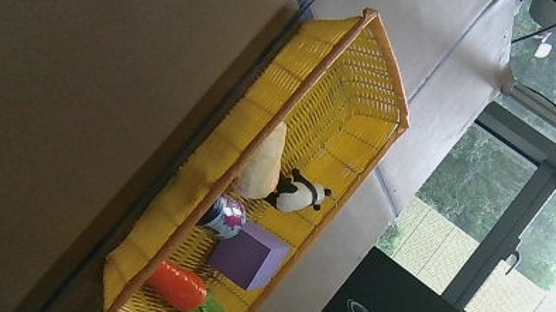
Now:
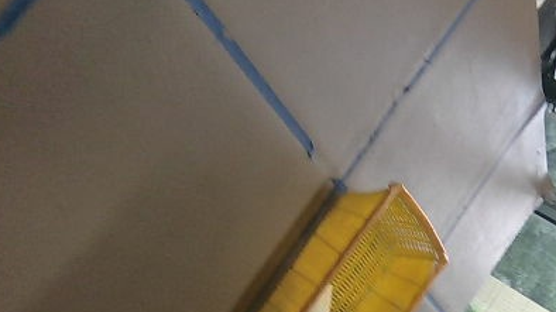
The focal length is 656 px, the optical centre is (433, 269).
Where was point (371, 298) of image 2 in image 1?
[324, 156]
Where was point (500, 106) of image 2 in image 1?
out of view
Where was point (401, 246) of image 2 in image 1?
[361, 101]
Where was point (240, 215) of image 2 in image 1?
[194, 11]
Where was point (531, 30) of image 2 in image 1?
out of view
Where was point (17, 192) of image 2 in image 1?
out of view
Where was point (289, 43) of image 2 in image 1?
out of view
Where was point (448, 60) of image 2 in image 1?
out of view
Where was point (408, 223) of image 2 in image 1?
[374, 70]
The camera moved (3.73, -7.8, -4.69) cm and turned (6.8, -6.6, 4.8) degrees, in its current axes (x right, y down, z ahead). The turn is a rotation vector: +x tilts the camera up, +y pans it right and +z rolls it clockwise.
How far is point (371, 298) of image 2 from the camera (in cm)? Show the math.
Match in image 1: (324, 156)
Lens distortion: small
With the camera's turn undone = (324, 156) rotated by (-6.8, 6.6, -4.8) degrees = (396, 242)
Shift in y = 242 - 298 = -56 px
Pixels from centre = 242 - 269 = -27 px
Depth = (focal length * move down - pixels from centre * move ahead) / shift = (656 * (-7.8) - (-27) * (-4.69)) / (-56) = (-5116.8 - 126.63) / (-56) = -5243.43 / (-56) = 93.6 cm
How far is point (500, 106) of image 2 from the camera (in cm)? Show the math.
Match in image 1: out of view, so can't triangulate
Depth by eye: about 103.0 cm
